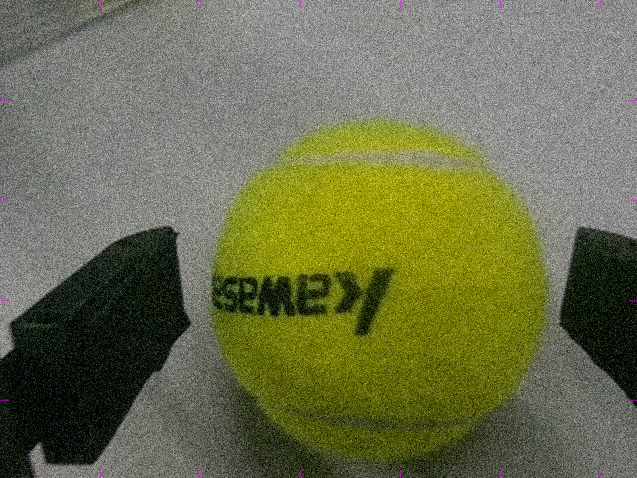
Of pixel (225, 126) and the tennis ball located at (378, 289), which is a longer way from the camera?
Pixel (225, 126).
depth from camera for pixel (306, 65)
197 millimetres.
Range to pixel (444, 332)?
66 millimetres.
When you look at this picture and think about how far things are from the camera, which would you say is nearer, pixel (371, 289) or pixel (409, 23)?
Pixel (371, 289).
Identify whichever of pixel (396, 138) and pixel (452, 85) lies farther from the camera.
Pixel (452, 85).
